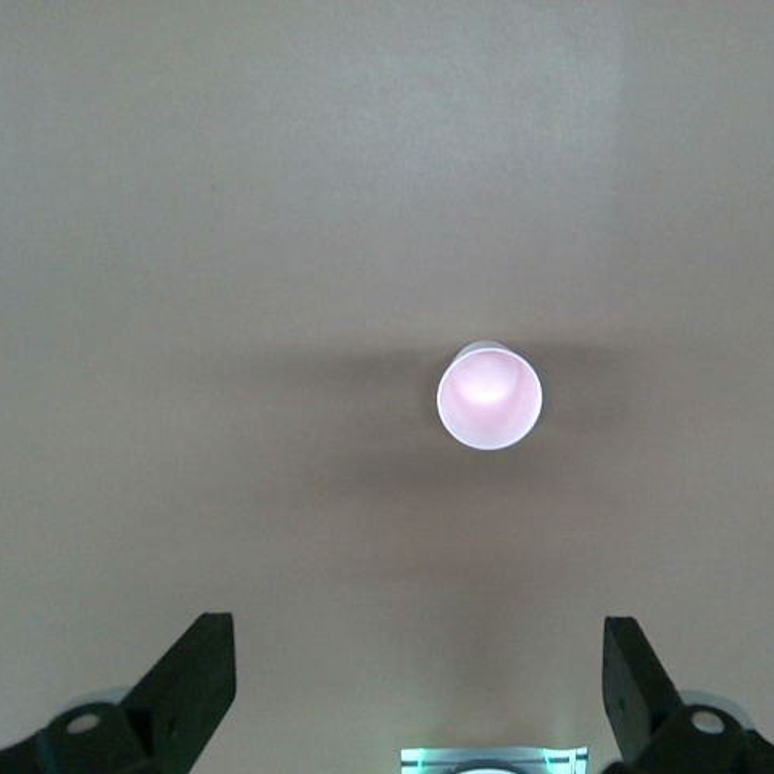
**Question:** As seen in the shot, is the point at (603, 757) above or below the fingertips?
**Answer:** below

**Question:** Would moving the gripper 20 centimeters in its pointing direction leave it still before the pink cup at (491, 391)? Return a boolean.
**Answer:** true

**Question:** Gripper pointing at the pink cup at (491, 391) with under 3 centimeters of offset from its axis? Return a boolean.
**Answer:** false

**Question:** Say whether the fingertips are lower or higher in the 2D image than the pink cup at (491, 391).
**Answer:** lower

